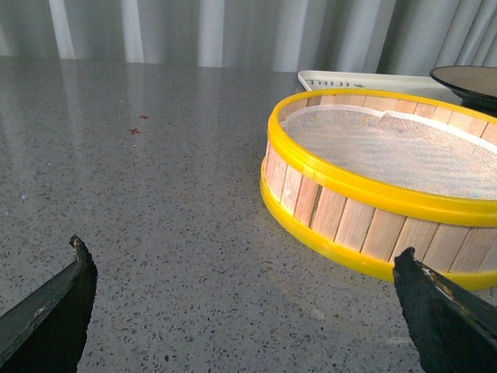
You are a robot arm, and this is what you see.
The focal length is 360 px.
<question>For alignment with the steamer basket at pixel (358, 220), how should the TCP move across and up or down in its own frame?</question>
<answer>Aligning the claw with the steamer basket at pixel (358, 220) in the gripper's own frame takes 8.5 cm right and 5.9 cm down.</answer>
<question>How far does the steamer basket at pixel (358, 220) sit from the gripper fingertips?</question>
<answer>The Euclidean distance from the gripper fingertips to the steamer basket is 15.0 cm.</answer>
